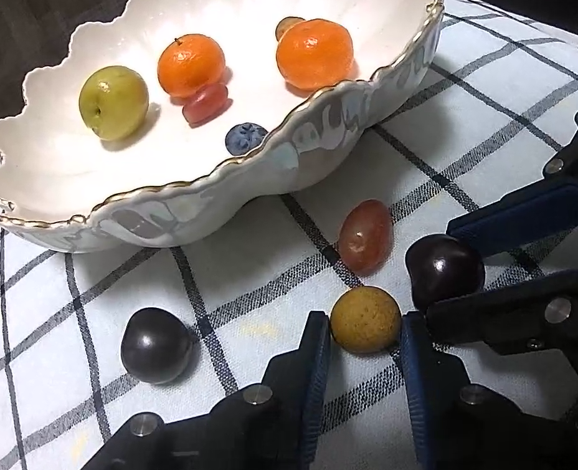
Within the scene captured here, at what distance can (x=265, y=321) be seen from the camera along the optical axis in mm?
144

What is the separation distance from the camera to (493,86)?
0.183 m

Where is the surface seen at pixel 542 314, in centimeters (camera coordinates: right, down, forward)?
(6.1, 2.0, 7.7)

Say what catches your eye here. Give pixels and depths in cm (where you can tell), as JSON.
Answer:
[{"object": "red oval grape", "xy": [365, 237], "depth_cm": 13.8}, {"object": "dark round fruit", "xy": [157, 346], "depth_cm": 12.9}, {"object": "blueberry", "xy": [245, 139]}, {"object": "white scalloped bowl", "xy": [170, 220], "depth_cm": 11.7}, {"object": "small yellow round fruit", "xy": [366, 320], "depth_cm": 11.3}, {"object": "green fruit", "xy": [114, 103], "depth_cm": 20.8}]

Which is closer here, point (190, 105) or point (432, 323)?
point (432, 323)

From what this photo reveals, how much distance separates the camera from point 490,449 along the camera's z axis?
0.057 meters

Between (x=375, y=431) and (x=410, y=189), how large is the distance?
10.2 cm

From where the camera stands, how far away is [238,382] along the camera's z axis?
13.2cm

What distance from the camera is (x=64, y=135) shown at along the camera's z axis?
22.8 cm

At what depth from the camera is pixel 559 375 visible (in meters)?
0.098

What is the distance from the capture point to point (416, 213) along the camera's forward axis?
6.01 inches

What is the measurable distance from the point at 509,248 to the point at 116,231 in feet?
0.430

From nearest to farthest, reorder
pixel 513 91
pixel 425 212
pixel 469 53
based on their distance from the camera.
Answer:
pixel 425 212, pixel 513 91, pixel 469 53

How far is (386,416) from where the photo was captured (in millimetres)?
111

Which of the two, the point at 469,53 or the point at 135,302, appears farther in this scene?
the point at 469,53

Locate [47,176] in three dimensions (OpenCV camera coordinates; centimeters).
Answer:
(-14.8, -3.3, 19.6)

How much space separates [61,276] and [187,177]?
0.092 metres

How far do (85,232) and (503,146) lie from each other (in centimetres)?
18.2
